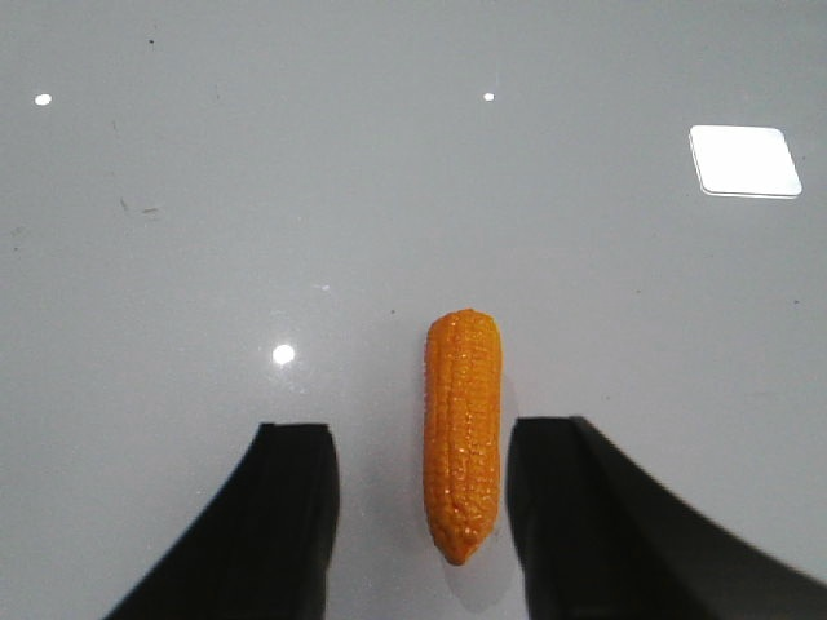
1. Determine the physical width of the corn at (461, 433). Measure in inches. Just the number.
1.5
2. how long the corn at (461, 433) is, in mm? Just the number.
135
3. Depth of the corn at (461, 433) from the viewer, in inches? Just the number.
12.5
